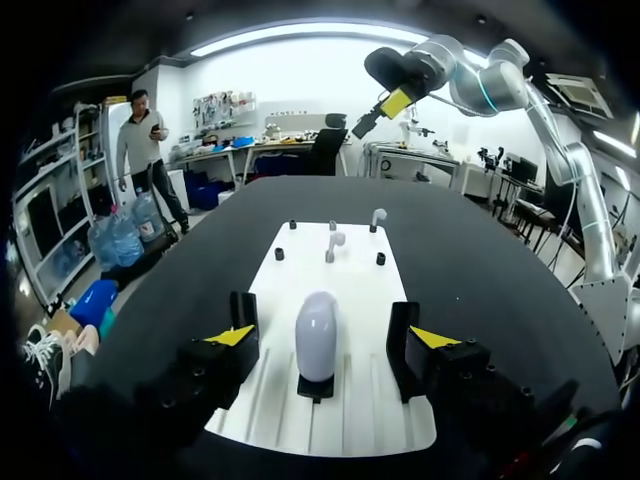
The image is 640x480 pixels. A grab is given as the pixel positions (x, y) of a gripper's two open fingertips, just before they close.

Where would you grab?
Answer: [[319, 251], [351, 258]]

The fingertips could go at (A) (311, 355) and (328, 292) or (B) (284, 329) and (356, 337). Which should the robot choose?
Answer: B

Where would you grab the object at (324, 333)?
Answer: [[282, 346], [353, 350]]

